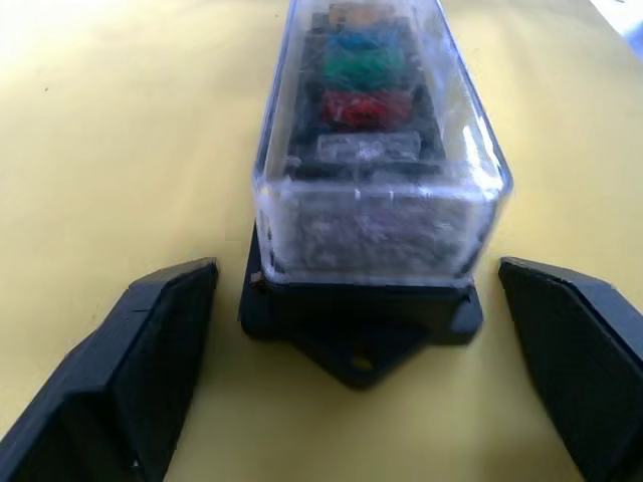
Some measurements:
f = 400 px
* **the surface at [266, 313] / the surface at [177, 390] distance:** 23 millimeters.
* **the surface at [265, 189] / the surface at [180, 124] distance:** 95 millimeters.
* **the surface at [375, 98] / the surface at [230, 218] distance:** 54 millimeters.
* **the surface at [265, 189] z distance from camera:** 64 millimeters.
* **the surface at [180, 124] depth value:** 142 millimeters.
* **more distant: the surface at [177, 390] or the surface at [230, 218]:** The surface at [230, 218].
